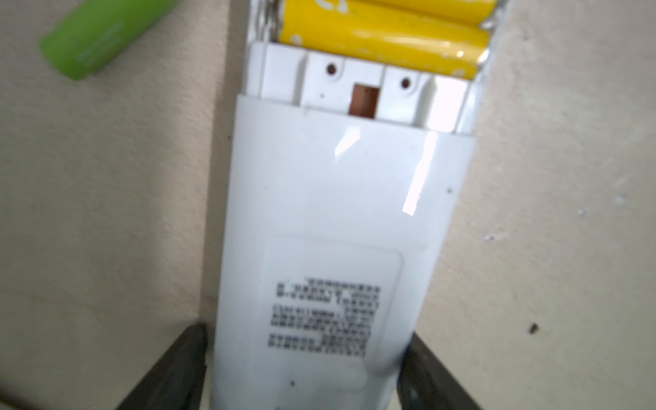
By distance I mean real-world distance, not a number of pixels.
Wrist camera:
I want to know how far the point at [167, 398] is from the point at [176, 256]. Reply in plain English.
Looks like 33 mm.
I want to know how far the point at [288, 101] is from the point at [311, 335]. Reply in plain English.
Looks like 53 mm.
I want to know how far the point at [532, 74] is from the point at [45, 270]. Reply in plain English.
Looks like 146 mm.
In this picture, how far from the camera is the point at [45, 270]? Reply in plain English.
82 mm, roughly.
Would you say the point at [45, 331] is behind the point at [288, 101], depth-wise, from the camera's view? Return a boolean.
true
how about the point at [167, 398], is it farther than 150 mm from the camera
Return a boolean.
false
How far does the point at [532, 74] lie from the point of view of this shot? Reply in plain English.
75 mm.
